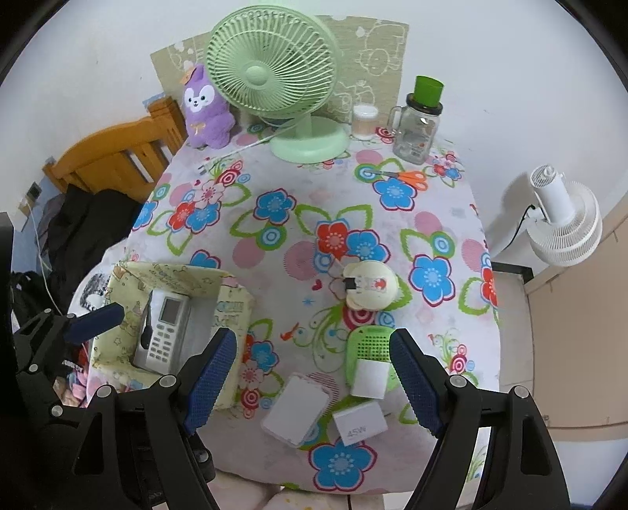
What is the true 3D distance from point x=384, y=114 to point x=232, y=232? 44.4cm
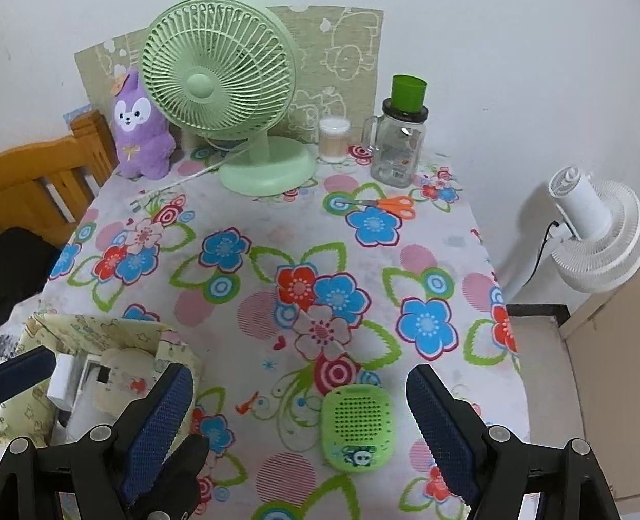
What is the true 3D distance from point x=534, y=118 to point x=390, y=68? 34.0cm
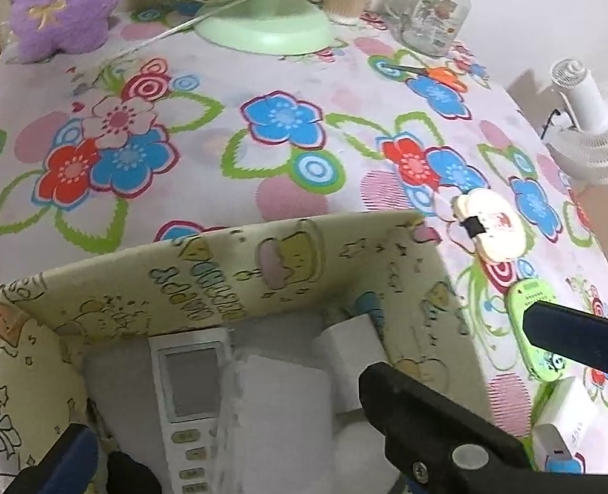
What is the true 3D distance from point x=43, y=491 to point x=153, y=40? 44.8cm
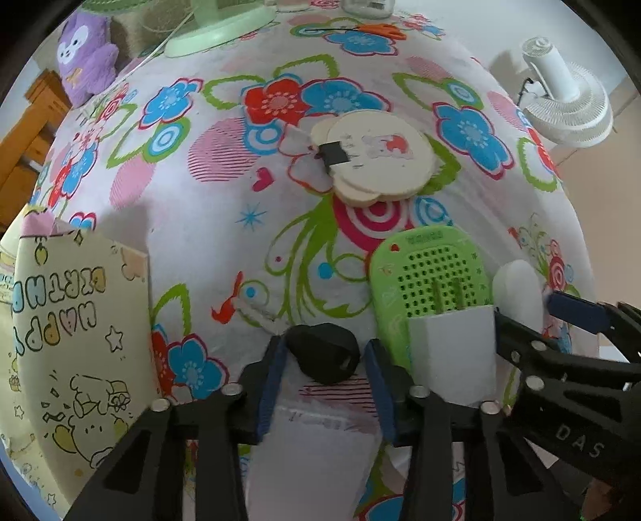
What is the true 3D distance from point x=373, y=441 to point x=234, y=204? 14.6cm
